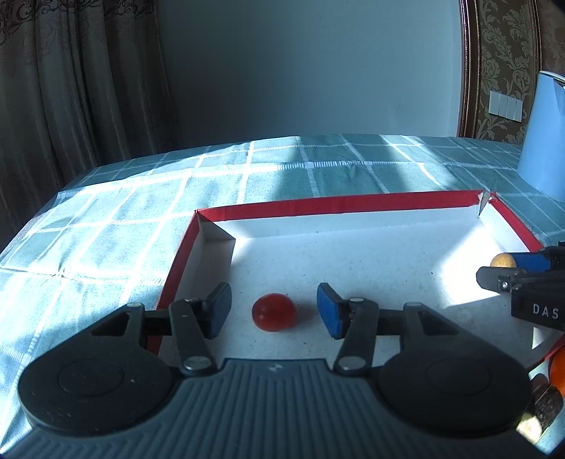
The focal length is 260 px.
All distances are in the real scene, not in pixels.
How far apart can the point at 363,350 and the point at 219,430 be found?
0.045m

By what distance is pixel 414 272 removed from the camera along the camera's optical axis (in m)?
0.194

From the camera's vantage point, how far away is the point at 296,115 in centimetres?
100.5

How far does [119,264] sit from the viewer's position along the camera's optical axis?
228mm

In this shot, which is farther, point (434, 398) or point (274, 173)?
point (274, 173)

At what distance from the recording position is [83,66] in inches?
22.92

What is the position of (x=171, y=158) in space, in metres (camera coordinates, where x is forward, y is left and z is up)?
(0.476, 0.202, 0.128)

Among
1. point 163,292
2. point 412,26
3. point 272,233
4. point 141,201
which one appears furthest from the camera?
point 412,26

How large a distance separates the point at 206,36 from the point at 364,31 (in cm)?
63.1

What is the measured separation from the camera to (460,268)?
18.9 cm

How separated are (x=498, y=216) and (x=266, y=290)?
258 millimetres

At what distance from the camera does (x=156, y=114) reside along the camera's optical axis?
103.4 cm

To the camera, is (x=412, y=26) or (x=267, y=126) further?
(x=267, y=126)

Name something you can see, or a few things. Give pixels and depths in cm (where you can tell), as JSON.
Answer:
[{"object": "red tomato", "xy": [273, 313], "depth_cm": 15.4}, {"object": "tray", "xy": [353, 203], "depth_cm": 23.6}, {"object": "orange fruit", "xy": [557, 367]}, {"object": "green checked cloth", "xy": [106, 240], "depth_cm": 26.3}]

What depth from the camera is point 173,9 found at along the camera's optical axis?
79.8 centimetres

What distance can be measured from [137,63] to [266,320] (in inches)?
43.97

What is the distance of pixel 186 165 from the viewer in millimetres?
433

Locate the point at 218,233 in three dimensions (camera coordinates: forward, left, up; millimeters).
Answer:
(245, 54, -9)
